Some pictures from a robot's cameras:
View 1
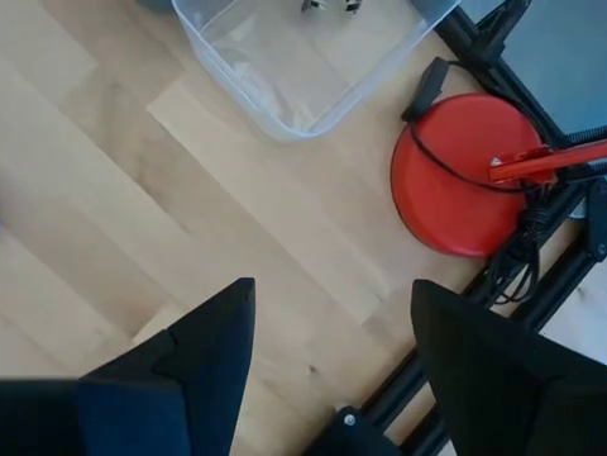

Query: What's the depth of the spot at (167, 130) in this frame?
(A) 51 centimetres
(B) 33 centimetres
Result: (B) 33 centimetres
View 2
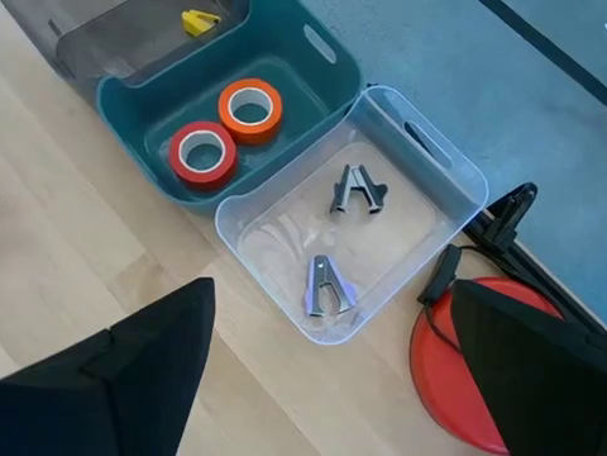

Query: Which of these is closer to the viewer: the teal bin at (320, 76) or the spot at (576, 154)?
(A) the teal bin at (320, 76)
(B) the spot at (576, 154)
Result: (A) the teal bin at (320, 76)
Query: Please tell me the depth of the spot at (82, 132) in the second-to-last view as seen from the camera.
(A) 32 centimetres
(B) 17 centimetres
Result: (A) 32 centimetres
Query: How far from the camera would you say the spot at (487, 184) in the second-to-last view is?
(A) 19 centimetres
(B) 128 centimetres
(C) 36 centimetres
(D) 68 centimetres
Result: (C) 36 centimetres
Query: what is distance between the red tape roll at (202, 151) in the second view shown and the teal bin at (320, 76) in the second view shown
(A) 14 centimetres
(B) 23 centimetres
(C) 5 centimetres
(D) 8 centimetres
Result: (A) 14 centimetres
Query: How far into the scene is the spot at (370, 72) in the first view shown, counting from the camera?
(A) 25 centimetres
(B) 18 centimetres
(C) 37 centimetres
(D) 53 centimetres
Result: (C) 37 centimetres
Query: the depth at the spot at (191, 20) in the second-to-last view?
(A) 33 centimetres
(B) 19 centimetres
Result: (A) 33 centimetres
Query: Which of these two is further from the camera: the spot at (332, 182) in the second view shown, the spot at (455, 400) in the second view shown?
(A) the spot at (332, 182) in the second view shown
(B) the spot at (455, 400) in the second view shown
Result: (A) the spot at (332, 182) in the second view shown
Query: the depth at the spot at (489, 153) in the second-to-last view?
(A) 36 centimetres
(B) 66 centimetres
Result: (A) 36 centimetres
